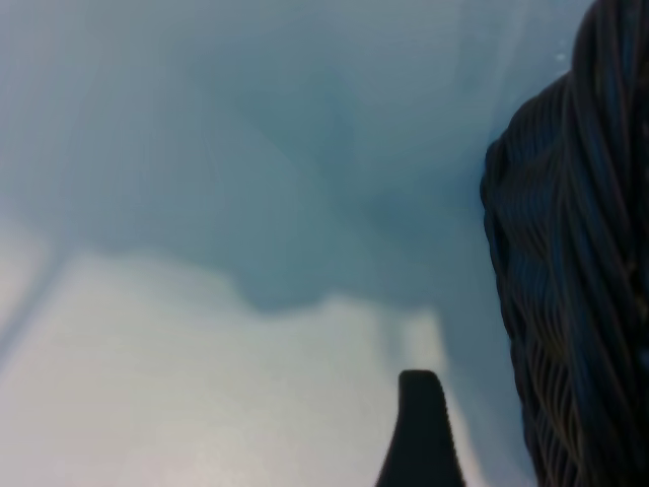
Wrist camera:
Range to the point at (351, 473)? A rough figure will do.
195mm

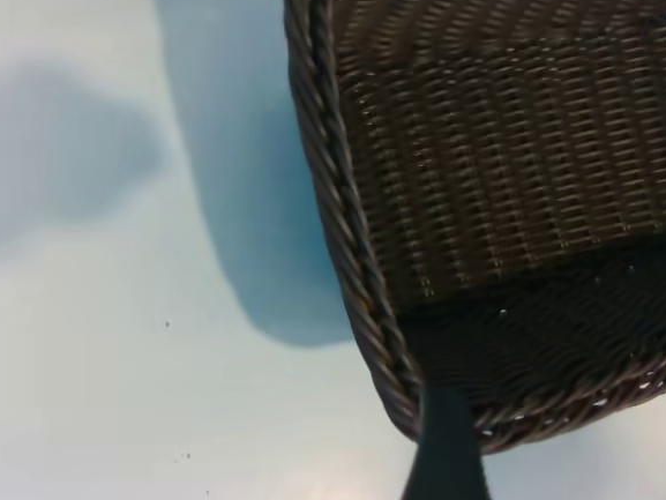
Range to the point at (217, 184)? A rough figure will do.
325mm

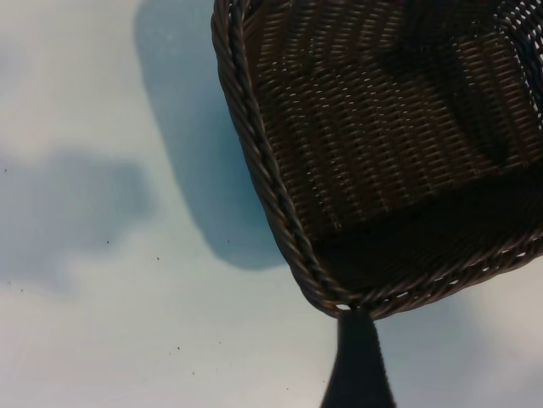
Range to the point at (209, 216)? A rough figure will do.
346mm

